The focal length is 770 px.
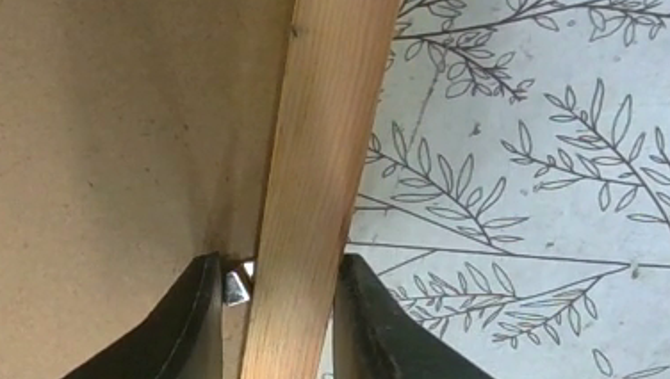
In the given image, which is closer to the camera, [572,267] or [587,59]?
[587,59]

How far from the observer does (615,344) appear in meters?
0.174

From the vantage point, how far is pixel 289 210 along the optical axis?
0.139 meters

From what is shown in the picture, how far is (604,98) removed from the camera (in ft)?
0.462

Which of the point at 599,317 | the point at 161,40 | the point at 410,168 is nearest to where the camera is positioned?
the point at 161,40

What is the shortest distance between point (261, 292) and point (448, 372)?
66 millimetres

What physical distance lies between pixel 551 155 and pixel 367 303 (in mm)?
54

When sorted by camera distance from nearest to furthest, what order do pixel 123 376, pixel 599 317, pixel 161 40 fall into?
1. pixel 123 376
2. pixel 161 40
3. pixel 599 317

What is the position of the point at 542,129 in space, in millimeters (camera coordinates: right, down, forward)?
(38, -11, 144)

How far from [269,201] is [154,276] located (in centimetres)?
3.6

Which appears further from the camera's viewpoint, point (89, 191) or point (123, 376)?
point (89, 191)

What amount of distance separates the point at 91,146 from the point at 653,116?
0.336 feet

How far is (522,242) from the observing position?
0.159 metres

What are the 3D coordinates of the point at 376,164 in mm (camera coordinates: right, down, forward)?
(8, -5, 149)

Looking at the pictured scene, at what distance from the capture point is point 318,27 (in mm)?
120

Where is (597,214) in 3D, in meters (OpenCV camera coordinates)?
(0.051, 0.005, 0.155)

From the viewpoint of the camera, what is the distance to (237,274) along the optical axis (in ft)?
0.502

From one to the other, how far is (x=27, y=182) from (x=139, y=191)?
22 mm

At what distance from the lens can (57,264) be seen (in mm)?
156

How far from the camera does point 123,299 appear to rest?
0.530 ft

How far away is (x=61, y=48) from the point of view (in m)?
0.129

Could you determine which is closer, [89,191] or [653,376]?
[89,191]
